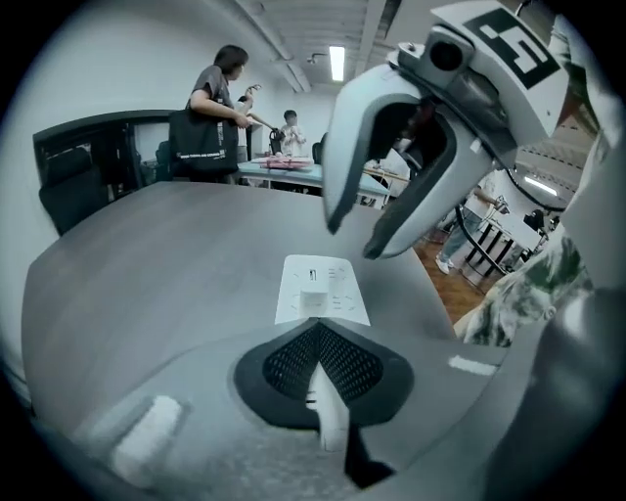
So how far away from us is pixel x=212, y=154 in this picture? Use cm. 62.7 centimetres.
How far is it from pixel x=263, y=208 over to pixel x=396, y=324? Use cm. 34.8 centimetres.
Between pixel x=212, y=154 and pixel x=397, y=262, how far is it? Use cm. 96.1 centimetres.
